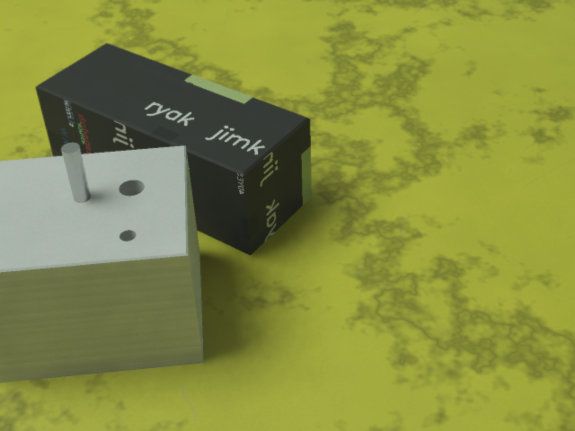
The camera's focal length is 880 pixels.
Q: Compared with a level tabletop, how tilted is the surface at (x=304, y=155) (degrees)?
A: 90
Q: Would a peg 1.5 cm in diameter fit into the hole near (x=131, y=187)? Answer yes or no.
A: no
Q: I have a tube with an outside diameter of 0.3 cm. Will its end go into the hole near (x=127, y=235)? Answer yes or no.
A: yes
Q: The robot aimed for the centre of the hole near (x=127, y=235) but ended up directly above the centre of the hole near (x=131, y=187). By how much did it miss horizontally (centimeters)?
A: 2.1
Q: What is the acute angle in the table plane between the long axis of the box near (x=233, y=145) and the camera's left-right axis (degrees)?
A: 35
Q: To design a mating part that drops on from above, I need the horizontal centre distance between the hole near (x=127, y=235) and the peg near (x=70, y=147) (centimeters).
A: 2.4
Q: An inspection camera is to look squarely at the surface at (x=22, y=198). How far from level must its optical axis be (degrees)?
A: 90
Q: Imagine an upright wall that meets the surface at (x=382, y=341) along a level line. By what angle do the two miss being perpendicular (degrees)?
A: 0
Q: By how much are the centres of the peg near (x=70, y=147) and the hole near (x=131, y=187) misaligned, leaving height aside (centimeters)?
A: 1.5
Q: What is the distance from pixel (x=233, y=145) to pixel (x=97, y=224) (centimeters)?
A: 6.1
